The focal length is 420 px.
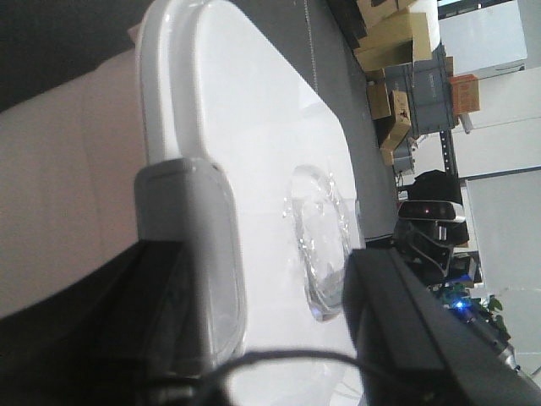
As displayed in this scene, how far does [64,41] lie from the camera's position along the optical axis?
0.304m

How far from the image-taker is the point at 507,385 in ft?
0.217

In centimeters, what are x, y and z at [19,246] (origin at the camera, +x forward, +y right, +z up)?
(19.9, -11.3, -2.9)

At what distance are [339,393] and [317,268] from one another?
0.236ft

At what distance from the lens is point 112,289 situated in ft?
0.282

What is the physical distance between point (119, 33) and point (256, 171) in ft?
0.804

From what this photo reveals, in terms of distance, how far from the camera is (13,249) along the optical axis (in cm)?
20.1

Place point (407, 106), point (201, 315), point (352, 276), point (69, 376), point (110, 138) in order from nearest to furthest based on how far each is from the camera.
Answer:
point (69, 376) < point (352, 276) < point (201, 315) < point (110, 138) < point (407, 106)

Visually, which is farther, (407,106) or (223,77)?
(407,106)

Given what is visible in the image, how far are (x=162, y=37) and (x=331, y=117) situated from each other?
0.241 metres

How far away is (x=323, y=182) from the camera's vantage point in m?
0.303

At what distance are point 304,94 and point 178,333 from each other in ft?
0.707

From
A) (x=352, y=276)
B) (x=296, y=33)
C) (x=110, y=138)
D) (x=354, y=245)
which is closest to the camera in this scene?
(x=352, y=276)

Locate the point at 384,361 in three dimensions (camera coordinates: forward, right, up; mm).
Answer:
(76, 22, -32)

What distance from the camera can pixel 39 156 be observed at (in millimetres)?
189

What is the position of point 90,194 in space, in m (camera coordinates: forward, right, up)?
(0.174, -0.070, -0.004)

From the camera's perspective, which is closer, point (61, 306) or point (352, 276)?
point (61, 306)

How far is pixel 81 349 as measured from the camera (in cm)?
7.0

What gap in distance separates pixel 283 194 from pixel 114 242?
88 millimetres

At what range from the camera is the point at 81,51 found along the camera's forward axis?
31.8 cm

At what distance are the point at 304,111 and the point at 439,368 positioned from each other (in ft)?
0.772

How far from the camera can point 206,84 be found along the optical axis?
0.157 m

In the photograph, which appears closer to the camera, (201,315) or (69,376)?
(69,376)
